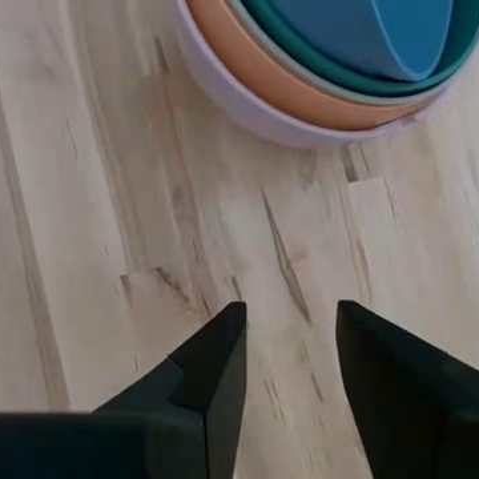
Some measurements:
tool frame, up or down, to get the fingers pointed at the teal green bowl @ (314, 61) For pointing at the teal green bowl @ (314, 61), the required vertical shift in gripper coordinates is up.
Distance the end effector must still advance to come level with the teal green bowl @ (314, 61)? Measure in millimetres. 115 millimetres along the approach axis.
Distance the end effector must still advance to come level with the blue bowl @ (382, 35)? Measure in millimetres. 100 millimetres along the approach axis.
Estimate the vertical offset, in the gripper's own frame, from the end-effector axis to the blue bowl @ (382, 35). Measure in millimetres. The up/down offset of the blue bowl @ (382, 35) from the tool axis, in the gripper's own frame, is 74 millimetres up.
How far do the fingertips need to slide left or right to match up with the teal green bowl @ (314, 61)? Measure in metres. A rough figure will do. For the teal green bowl @ (314, 61): 0.02 metres to the right.
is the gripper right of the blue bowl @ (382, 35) no
